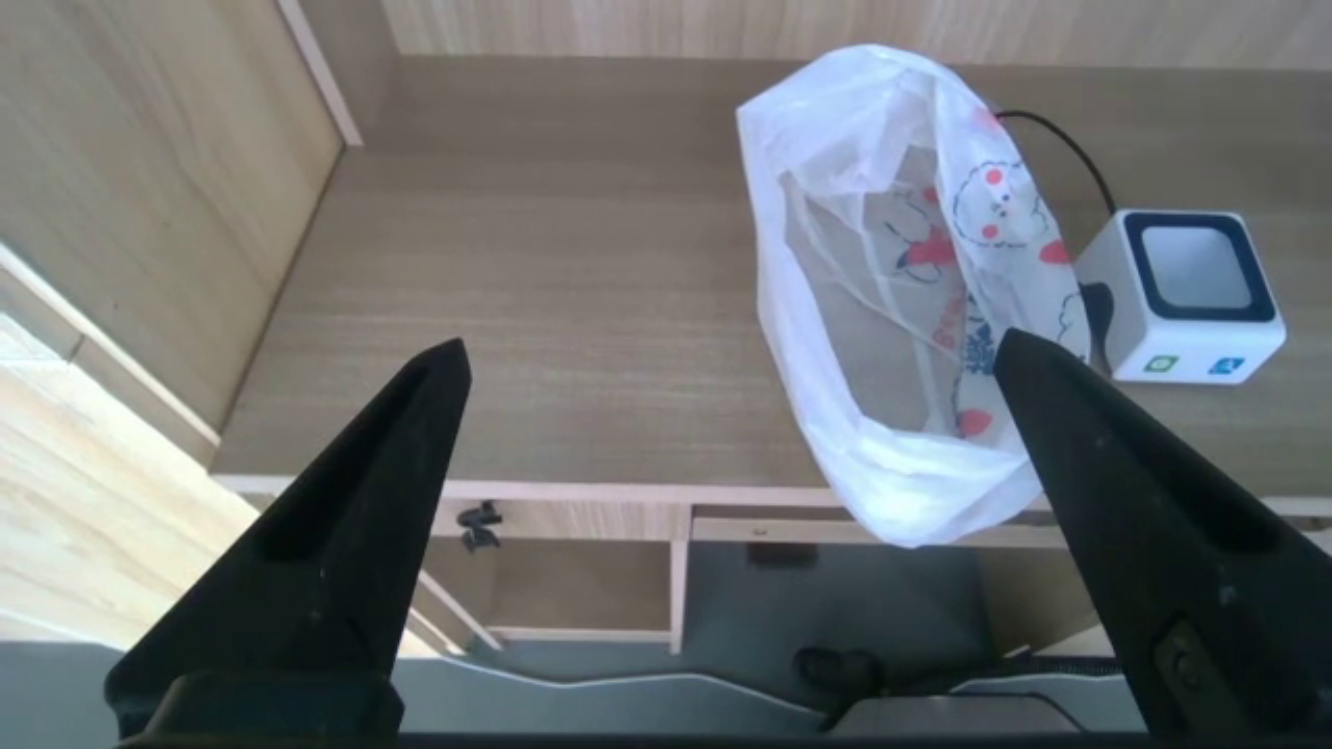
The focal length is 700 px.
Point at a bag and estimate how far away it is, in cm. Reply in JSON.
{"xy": [906, 292], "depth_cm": 53.8}
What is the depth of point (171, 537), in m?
0.594
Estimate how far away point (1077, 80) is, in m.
0.700
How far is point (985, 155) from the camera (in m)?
0.516
